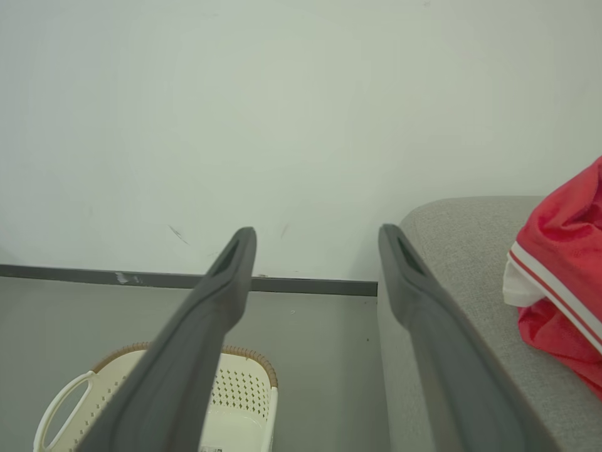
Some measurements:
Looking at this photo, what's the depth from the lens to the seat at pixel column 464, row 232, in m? It's about 0.370 metres away.
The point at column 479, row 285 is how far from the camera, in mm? It's roughly 300 millimetres from the lens.
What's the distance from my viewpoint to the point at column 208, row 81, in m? Its depth is about 0.519 metres.
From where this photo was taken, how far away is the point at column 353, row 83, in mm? Looks like 490 millimetres.
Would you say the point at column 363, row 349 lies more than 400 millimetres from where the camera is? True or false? True
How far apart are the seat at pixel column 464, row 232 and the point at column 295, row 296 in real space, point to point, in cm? I get 47.6 centimetres.
